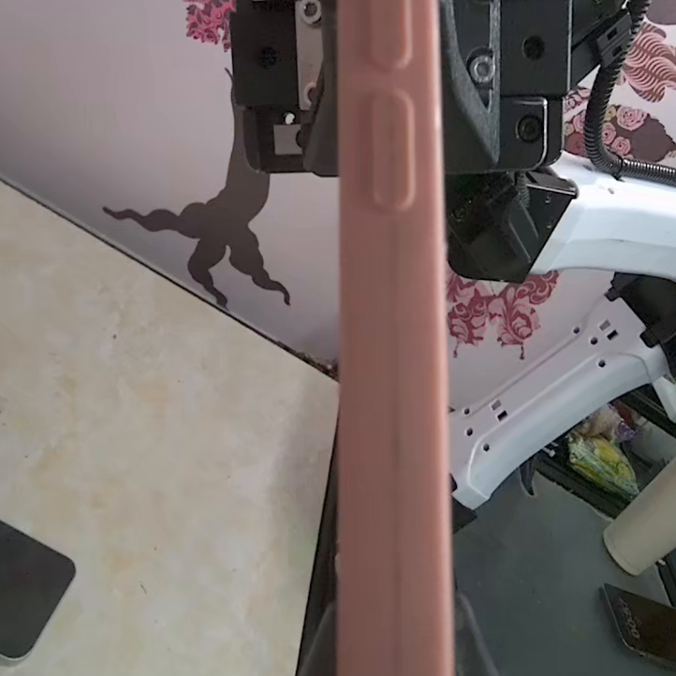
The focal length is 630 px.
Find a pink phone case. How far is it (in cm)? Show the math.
Pixel: (396, 653)
Edge pixels: (340, 305), (444, 304)
Size in pixels = sqrt((444 - 340)^2 + (305 - 304)^2) = 104 px
Real size ≈ 1.0 cm
Depth = focal length * real size / size in pixels = 630 * 1.0 / 104 = 6.1 cm
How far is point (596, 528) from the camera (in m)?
0.916
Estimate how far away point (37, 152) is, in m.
0.765
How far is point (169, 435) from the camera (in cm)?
58.8
